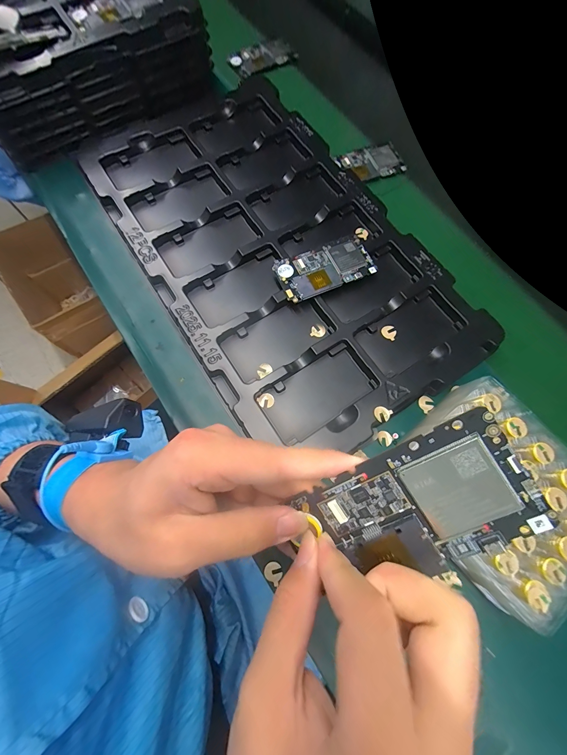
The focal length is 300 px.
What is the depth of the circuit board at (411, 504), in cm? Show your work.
Endpoints: (294, 506), (561, 497)
Actual size ≈ 13.6 cm
Apparent size = sqrt((561 - 294)^2 + (506 - 497)^2) = 267 px
Depth = focal length * actual size / apparent size = 300 * 13.6 / 267 = 15.3 cm
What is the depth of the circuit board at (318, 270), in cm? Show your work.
Endpoints: (281, 285), (368, 253)
Actual size ≈ 12.2 cm
Apparent size = sqrt((368 - 281)^2 + (285 - 253)^2) = 93 px
Depth = focal length * actual size / apparent size = 300 * 12.2 / 93 = 39.4 cm
